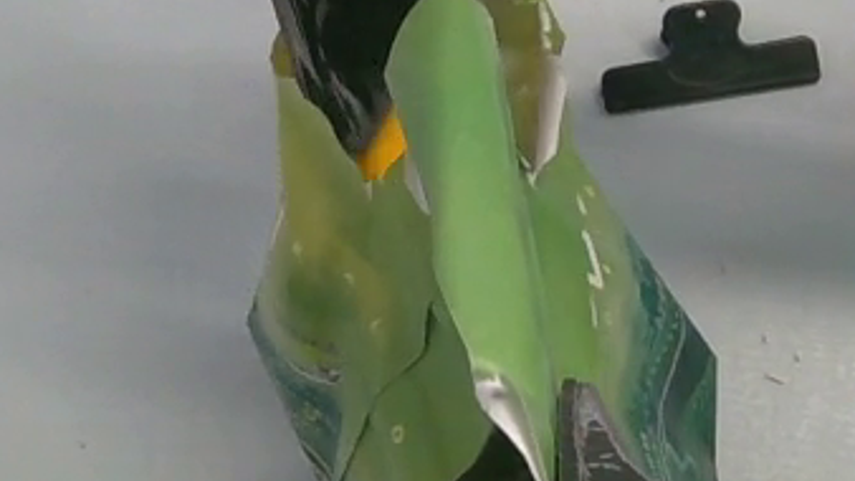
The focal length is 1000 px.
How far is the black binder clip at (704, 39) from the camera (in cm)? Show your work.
Actual size ≈ 4.3 cm
Edge pixels: (699, 4), (713, 96)
Apparent size = √((713 - 699)² + (96 - 4)²) = 93 px
Depth = focal length · actual size / apparent size = 1000 · 4.3 / 93 = 46.2 cm
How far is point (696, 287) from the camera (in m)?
0.429
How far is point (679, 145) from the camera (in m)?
0.454
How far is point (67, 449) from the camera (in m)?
0.421
